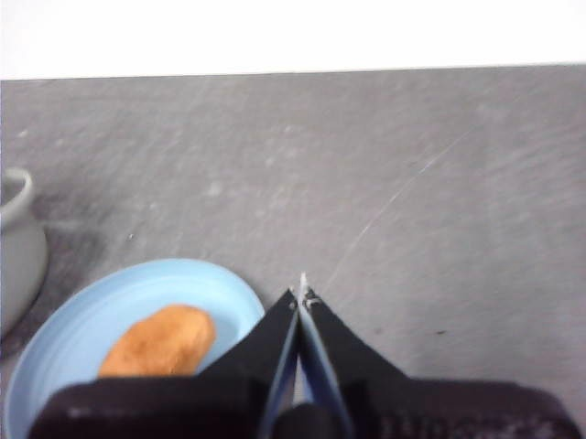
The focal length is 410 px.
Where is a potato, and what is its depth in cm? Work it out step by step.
Pixel: (160, 341)
Edge pixels: (116, 341), (215, 338)
Span in the image = sqrt((215 - 116)**2 + (341 - 338)**2) = 99 px
Physical span ~ 7.1 cm
Depth = focal length * physical span / span in the image = 410 * 7.1 / 99 = 29.4 cm
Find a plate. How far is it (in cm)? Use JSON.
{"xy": [111, 303], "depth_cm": 38.5}
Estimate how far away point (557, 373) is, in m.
0.320
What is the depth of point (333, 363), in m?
0.083
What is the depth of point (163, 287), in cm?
39.6
